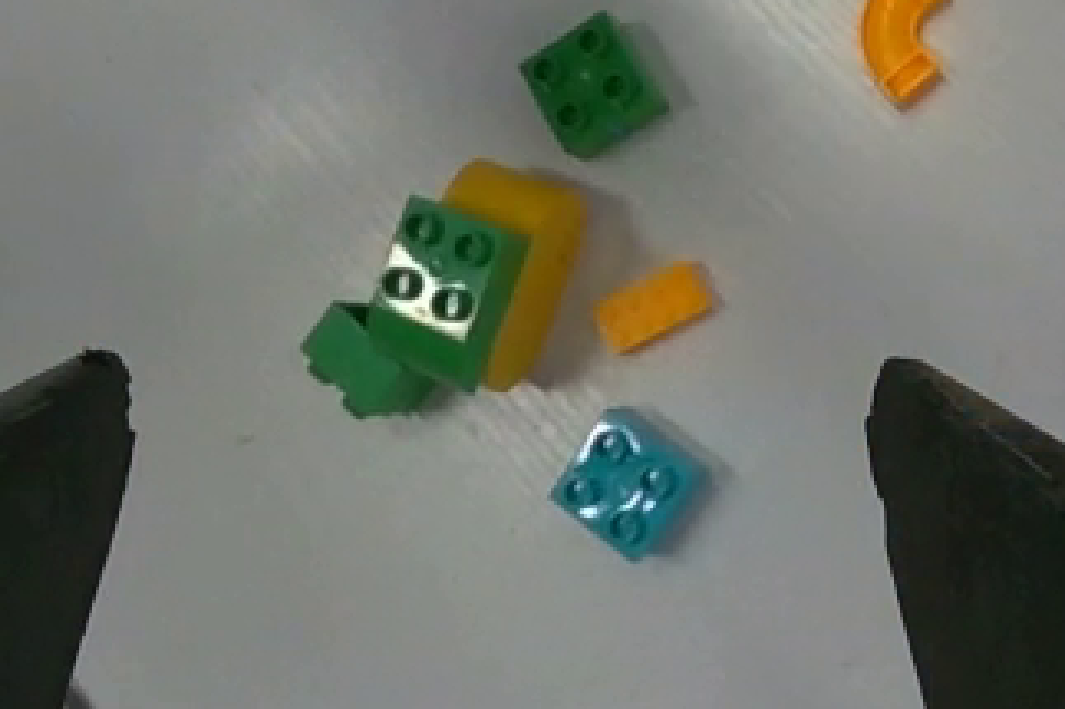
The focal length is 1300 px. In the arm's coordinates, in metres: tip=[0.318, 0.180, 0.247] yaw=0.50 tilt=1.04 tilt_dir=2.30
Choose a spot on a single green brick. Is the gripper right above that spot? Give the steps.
Single green brick: at (591, 84)
Where the gripper would land: (831, 390)
Gap right in the picture ≈ -0.064 m
Gap up in the picture ≈ 0.090 m
Picture right, in the arm's axes = (cos(yaw), sin(yaw)) = (cos(0.50), sin(0.50)) = (0.878, 0.479)
Picture up, in the arm's axes = (-sin(yaw), cos(yaw)) = (-0.479, 0.878)
Move = gap right × picture right + gap up × picture up = -0.064 × (0.878, 0.479) + 0.090 × (-0.479, 0.878) = (-0.099, 0.048) m
Goal = tip + move = (0.318, 0.180) + (-0.099, 0.048) = (0.219, 0.228) m
Distance to move = √((-0.099)² + 0.048²) = 0.110 m
Lined up (within 0.02 m)? 0.110 ≥ 0.02, so no
